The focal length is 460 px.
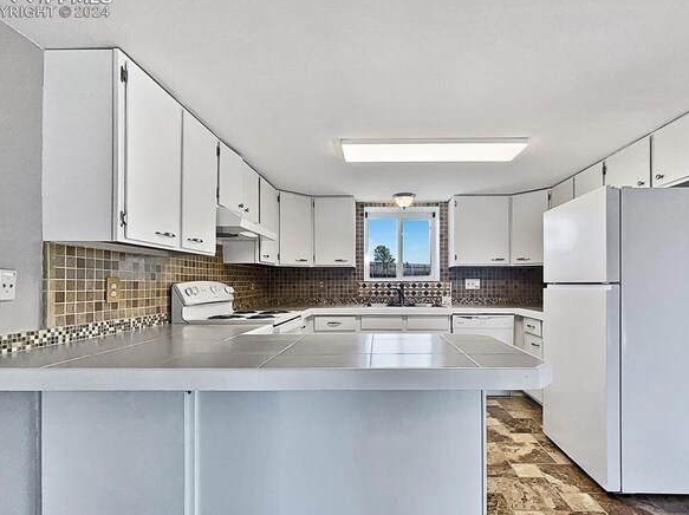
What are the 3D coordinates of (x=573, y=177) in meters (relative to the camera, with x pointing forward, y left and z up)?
(4.03, -1.99, 0.69)

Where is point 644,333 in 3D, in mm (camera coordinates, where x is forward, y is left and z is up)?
(2427, -1569, -399)

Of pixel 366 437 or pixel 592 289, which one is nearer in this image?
pixel 366 437

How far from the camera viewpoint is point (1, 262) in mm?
1607

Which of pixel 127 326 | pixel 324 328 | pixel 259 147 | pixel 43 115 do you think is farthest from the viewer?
pixel 324 328

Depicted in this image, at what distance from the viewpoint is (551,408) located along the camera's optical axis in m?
3.16

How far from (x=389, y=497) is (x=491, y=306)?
3.63 meters

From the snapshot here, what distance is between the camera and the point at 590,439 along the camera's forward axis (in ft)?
8.52

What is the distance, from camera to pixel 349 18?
1.62 meters

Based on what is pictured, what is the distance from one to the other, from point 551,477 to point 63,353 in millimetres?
2609

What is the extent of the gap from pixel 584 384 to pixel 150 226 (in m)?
2.46

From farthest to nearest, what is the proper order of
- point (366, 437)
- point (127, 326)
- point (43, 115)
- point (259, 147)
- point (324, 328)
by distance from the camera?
point (324, 328) > point (259, 147) > point (127, 326) > point (43, 115) > point (366, 437)

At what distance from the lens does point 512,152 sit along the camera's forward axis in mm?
3164

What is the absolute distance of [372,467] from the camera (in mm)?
1517

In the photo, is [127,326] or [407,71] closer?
[407,71]

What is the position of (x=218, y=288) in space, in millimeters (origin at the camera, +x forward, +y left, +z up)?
(3476, 951, -236)

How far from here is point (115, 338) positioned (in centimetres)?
210

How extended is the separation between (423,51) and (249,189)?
2092mm

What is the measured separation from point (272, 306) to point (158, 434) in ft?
11.9

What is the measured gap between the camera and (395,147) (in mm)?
3073

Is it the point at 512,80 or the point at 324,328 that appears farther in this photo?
the point at 324,328

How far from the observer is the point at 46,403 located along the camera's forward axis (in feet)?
4.88

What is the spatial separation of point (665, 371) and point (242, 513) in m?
2.22
